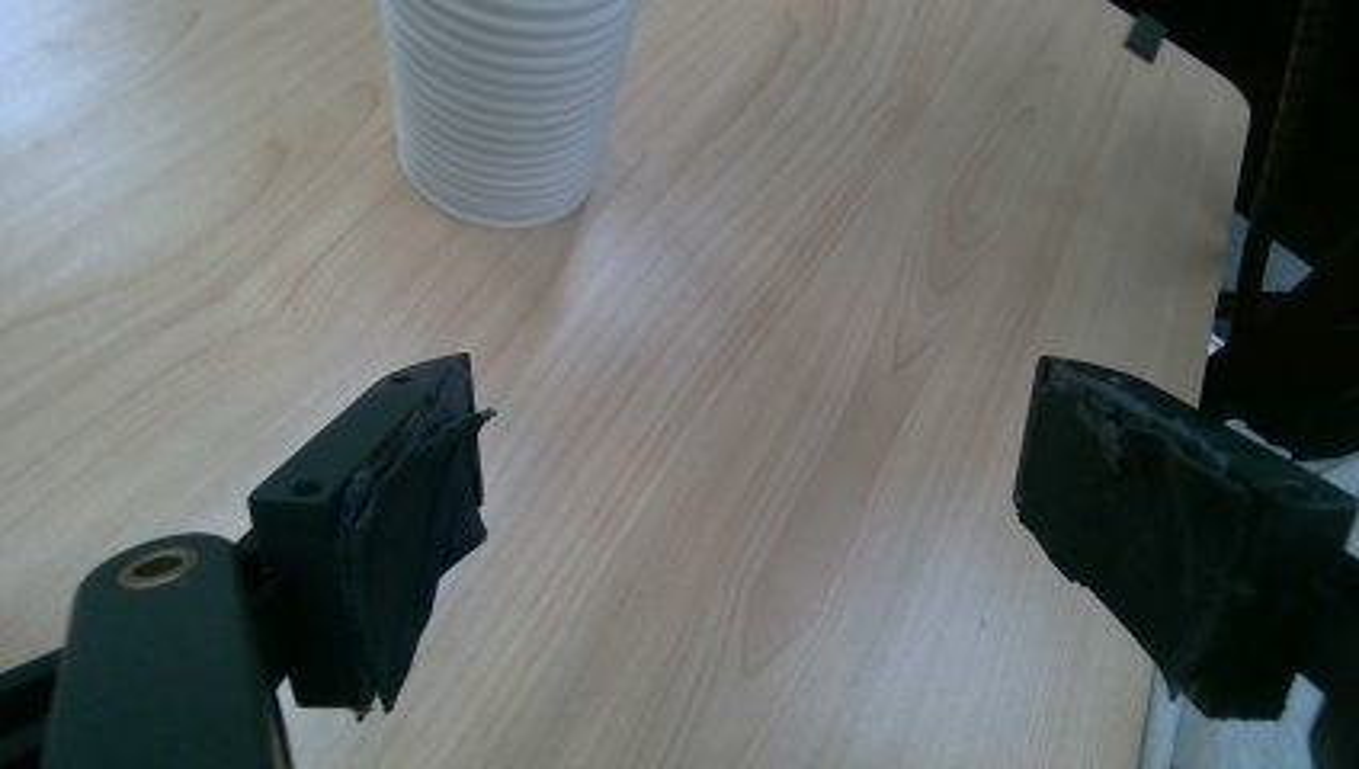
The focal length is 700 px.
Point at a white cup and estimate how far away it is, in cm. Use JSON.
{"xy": [508, 65], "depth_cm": 18.5}
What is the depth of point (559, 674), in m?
0.189
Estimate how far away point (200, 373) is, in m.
0.197
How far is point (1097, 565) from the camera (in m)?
0.069
